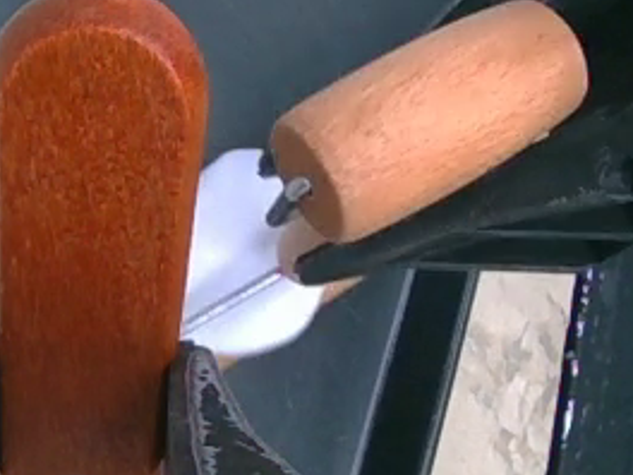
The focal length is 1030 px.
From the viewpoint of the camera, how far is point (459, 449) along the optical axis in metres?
0.450

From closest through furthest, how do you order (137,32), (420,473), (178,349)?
(137,32) → (178,349) → (420,473)

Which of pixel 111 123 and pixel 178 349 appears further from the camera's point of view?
pixel 178 349

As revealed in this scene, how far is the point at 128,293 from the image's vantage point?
125mm

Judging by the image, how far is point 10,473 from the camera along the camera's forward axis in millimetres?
137

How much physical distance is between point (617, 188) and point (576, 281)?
0.296 meters

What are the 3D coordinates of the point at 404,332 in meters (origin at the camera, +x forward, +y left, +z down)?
(0.437, -0.033, 0.038)

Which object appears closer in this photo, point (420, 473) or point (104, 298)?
point (104, 298)

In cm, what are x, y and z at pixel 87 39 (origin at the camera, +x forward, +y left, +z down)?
(10.7, 2.4, -2.1)

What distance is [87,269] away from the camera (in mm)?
121

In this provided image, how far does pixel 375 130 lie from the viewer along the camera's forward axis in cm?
19.4

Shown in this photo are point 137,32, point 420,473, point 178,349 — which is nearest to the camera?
point 137,32

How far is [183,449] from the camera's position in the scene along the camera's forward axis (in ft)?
0.342

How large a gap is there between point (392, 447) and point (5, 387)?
11.79 inches

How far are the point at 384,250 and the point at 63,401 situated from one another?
129 mm

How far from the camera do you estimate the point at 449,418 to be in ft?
1.474

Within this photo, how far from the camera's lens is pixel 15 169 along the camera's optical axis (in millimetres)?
113

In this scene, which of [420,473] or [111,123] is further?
[420,473]

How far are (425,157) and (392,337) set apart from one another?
0.245 meters

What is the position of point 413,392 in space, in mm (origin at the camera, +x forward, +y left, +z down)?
(423, -36, 61)

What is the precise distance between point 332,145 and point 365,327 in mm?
244

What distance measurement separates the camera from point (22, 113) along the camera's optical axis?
110 mm

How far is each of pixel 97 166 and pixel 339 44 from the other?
1.129 ft
